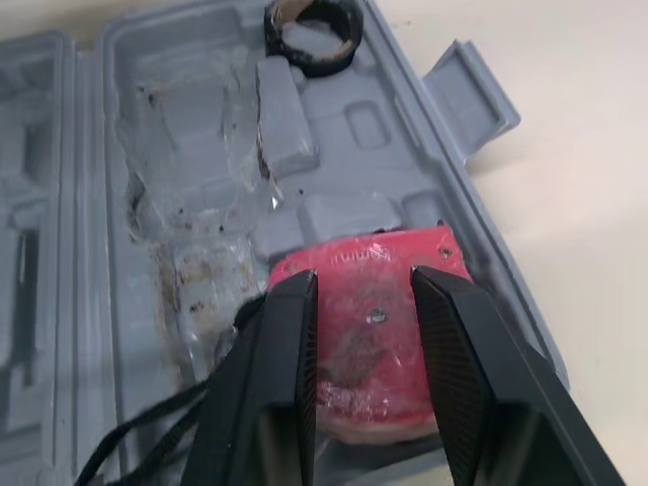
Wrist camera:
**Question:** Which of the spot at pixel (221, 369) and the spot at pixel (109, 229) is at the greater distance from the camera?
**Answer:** spot at pixel (109, 229)

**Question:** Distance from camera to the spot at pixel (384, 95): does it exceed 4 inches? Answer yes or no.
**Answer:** yes

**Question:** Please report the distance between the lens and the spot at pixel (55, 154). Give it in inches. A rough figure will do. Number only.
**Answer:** 6

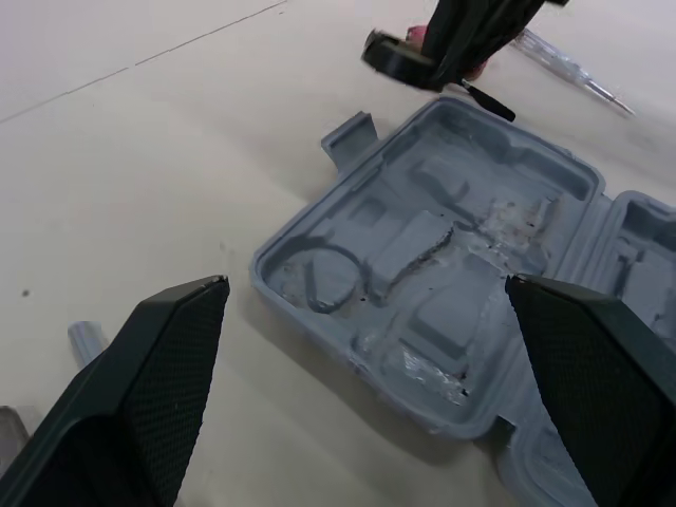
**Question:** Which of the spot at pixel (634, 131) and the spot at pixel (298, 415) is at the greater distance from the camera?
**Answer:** spot at pixel (634, 131)

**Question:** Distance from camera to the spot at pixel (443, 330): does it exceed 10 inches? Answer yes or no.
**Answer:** no

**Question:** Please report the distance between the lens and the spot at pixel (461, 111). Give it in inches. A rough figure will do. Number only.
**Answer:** 11

